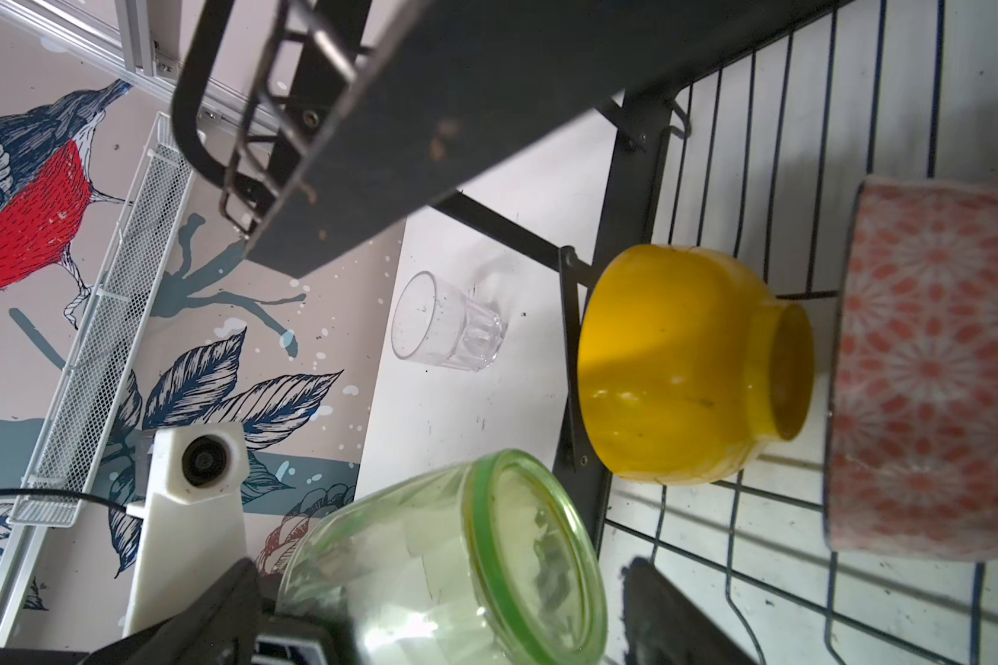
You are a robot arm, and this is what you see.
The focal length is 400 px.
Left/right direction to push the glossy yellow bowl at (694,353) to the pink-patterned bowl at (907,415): right.
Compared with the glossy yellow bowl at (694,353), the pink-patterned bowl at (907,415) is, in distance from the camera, closer.
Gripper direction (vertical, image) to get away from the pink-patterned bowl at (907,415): down.
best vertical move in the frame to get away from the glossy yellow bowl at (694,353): down
